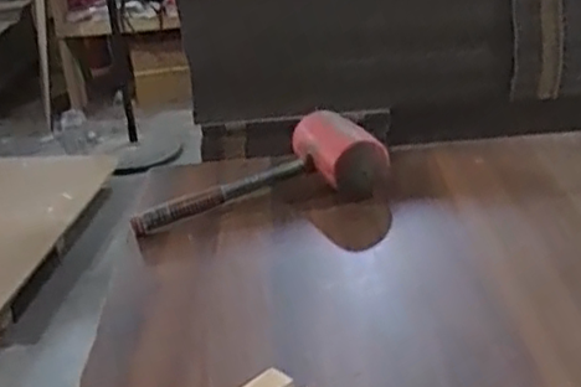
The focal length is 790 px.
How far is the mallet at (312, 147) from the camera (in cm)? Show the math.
Edge pixels: (131, 218), (387, 173)
Real size ≈ 30.6 cm
Apparent size = sqrt((387 - 131)^2 + (218 - 173)^2) = 260 px
Distance = focal length * real size / apparent size = 790 * 30.6 / 260 = 93.0 cm
